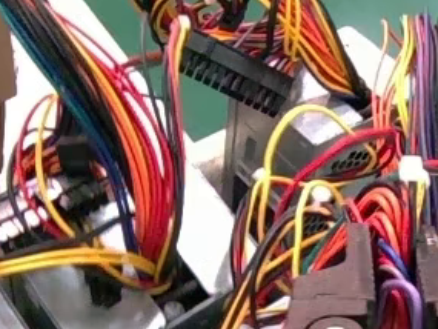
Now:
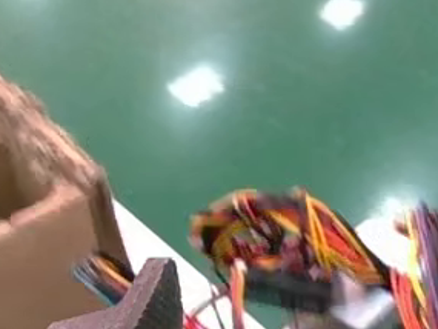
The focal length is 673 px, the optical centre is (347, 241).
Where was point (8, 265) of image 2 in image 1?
out of view
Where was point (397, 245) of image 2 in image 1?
[374, 62]
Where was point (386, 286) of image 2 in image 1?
[358, 101]
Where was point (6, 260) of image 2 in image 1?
out of view
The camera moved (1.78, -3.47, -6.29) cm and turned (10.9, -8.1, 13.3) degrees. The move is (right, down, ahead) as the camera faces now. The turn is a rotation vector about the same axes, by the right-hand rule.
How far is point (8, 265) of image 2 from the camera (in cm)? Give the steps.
Same point in image 1: out of view, so can't triangulate
Estimated depth ≈ 33.7 cm
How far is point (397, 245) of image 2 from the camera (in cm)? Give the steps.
Same point in image 1: (374, 62)
Lens distortion: small
With the camera's turn undone = (374, 62) rotated by (-10.9, 8.1, -13.3) degrees = (441, 180)
Disparity in y = 180 − 245 = -65 px
Pixels from centre = 180 − 241 = -61 px
Depth = (focal length × move down − pixels from centre × move ahead) / disparity = (673 × (-3.47) − (-61) × (-6.29)) / (-65) = (-2335.31 − 383.69) / (-65) = -2719 / (-65) = 41.8 cm
